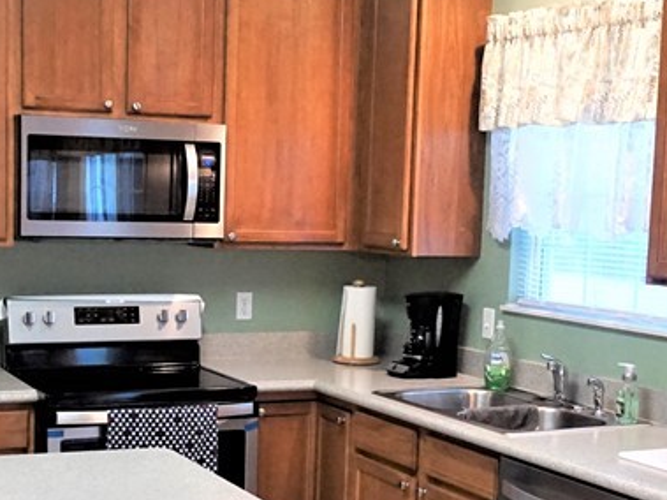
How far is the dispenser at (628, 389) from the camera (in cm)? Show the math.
Opposite edges: (633, 363), (624, 423)
Actual span ~ 18.5 cm
Span in the image = sqrt((633 - 624)**2 + (423 - 363)**2) = 61 px
Focal length ~ 1270 px
Depth = focal length * actual span / span in the image = 1270 * 18.5 / 61 = 385.2 cm
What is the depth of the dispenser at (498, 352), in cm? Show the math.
Opposite edges: (498, 313), (498, 392)
Actual span ~ 28.2 cm
Span in the image = 392 - 313 = 79 px
Depth = focal length * actual span / span in the image = 1270 * 28.2 / 79 = 453.3 cm
